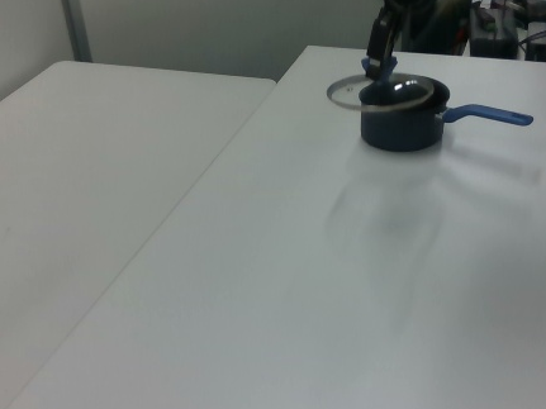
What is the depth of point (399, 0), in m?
1.118
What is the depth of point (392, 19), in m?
1.134
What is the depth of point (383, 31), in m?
1.122
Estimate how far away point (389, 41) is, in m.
1.163
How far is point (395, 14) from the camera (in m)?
1.133
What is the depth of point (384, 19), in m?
1.128
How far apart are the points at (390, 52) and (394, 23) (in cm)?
9.5
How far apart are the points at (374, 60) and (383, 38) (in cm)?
5.4
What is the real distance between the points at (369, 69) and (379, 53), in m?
0.041
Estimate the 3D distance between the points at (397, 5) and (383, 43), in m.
0.056
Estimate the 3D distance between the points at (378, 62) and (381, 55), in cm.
3.1
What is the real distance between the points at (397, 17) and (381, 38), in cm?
4.8
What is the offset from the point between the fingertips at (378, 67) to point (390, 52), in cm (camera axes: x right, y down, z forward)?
2.2, -2.7, 0.8
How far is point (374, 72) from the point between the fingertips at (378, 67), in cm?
4.6
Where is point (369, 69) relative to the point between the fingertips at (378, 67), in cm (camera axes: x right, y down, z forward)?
-2.0, 1.2, -4.1
